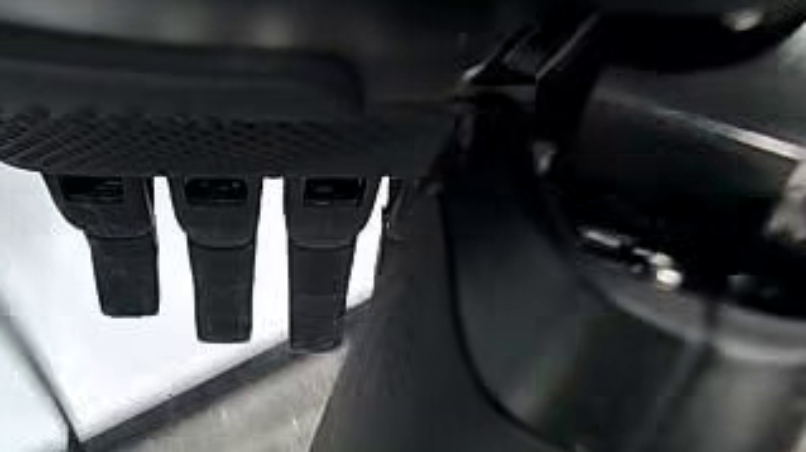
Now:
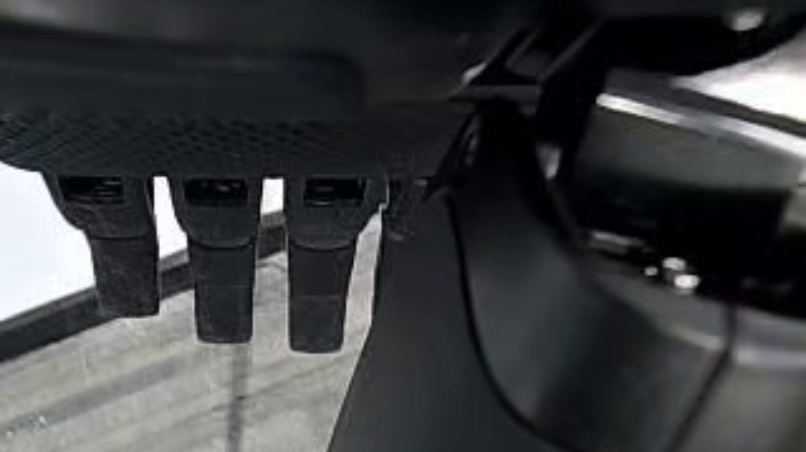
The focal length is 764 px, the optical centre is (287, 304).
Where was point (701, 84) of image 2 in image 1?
moved
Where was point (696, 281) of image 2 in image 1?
on the gripper
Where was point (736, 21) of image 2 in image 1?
on the gripper
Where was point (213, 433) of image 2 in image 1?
out of view
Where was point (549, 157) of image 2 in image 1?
on the gripper
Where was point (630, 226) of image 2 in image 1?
on the gripper
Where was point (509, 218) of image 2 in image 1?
on the gripper
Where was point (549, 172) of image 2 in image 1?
on the gripper
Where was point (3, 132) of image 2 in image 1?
on the gripper
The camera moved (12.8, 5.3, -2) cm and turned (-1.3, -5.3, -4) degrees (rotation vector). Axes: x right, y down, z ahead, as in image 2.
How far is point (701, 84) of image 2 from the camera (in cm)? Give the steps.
Match in image 1: it moved, so can't triangulate
Estimated depth ~ 5.7 cm
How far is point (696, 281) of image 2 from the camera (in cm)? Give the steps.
Match in image 1: it moves with the camera, so can't triangulate
Estimated depth ~ 6.1 cm
